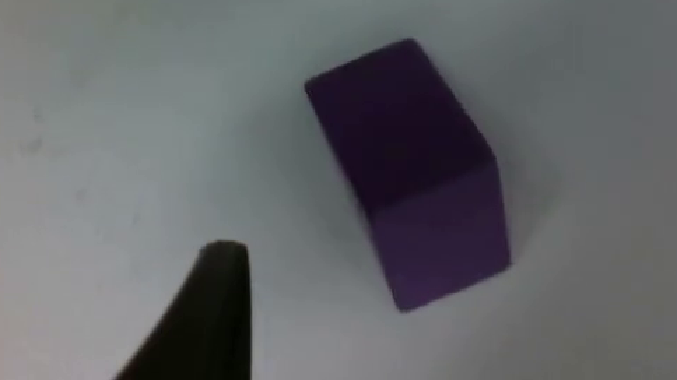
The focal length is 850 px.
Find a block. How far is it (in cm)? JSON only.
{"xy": [413, 165], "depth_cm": 17.5}
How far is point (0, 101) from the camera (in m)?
0.200
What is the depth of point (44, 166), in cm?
20.0
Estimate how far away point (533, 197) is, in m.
0.203
